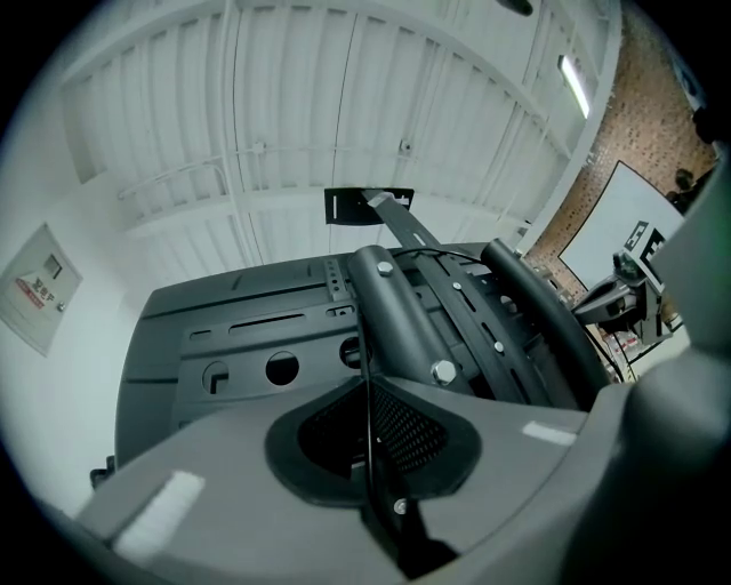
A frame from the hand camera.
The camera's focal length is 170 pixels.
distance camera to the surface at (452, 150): 131.1cm
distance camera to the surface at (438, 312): 18.4cm
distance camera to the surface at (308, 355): 14.1cm
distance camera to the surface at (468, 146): 129.7cm
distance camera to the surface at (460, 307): 18.5cm
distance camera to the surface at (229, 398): 11.3cm
